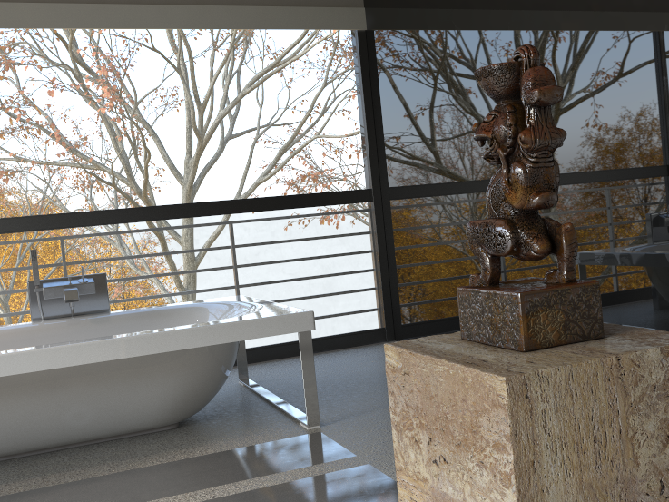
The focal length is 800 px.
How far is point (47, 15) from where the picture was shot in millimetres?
4882

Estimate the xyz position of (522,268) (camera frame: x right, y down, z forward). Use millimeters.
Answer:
(948, 87, 4014)

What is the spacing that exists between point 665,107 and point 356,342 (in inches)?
121

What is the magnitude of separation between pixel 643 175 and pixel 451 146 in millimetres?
1596

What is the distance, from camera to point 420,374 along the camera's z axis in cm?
103

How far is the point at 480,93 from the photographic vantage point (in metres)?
4.22

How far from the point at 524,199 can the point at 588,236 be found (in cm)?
264

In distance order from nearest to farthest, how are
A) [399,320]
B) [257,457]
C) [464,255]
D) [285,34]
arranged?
[257,457], [464,255], [399,320], [285,34]

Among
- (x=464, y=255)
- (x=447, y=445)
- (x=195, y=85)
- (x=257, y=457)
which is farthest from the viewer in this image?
(x=195, y=85)

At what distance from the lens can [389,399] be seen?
3.72ft

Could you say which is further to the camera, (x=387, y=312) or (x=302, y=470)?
(x=387, y=312)

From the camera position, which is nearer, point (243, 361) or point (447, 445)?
point (447, 445)

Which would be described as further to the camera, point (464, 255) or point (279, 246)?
point (279, 246)

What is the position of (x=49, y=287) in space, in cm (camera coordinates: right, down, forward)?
(-150, 19, 436)

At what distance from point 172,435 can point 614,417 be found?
301 centimetres

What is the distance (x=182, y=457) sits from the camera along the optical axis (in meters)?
3.25

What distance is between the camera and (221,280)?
698 centimetres

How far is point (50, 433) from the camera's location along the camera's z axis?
3.46 m

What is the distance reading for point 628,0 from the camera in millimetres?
3090

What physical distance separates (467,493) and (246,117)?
21.4 feet

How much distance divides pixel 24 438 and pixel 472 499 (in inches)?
115

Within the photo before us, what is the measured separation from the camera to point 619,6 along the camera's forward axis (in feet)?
10.3

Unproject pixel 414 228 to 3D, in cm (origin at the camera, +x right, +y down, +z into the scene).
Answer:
(52, -15, 517)
